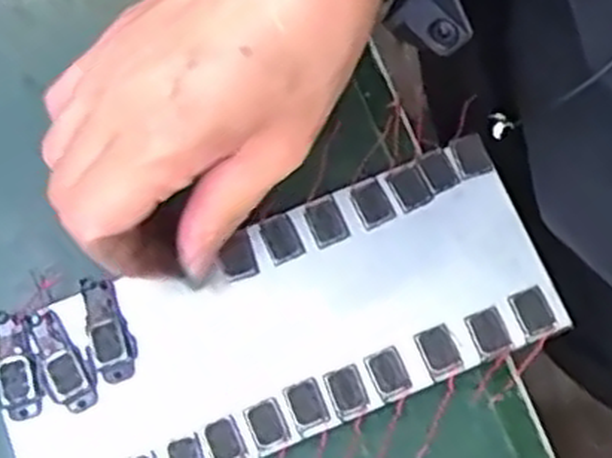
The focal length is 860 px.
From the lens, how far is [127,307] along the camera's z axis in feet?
1.050

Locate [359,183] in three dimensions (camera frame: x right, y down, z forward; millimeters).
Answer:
(21, -17, 331)

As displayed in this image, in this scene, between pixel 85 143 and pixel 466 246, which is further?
pixel 466 246

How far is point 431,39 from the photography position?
318mm

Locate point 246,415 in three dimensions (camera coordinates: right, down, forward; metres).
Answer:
(-0.021, 0.067, 0.307)

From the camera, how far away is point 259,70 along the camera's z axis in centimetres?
26.3

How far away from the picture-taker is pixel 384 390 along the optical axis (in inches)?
12.09

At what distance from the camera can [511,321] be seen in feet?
1.023

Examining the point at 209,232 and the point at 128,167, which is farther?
the point at 209,232

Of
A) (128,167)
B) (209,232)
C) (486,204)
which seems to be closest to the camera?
(128,167)

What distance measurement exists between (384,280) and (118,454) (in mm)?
114

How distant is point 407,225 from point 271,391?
8.0 centimetres

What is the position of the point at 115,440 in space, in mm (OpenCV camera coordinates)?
(-68, 75, 308)

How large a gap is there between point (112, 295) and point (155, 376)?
34 mm

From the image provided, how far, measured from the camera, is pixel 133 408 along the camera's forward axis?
0.311 m

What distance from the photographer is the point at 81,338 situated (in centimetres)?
31.6

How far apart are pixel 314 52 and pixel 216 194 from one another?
0.059 metres

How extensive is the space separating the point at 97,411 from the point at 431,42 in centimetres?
18.1

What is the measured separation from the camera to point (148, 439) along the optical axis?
30.8 cm

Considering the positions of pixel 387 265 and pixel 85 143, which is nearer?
pixel 85 143

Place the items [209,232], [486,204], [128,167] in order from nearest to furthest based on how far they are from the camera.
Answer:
[128,167] → [209,232] → [486,204]

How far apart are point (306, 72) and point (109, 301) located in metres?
0.116

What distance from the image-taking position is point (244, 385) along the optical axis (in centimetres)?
31.2
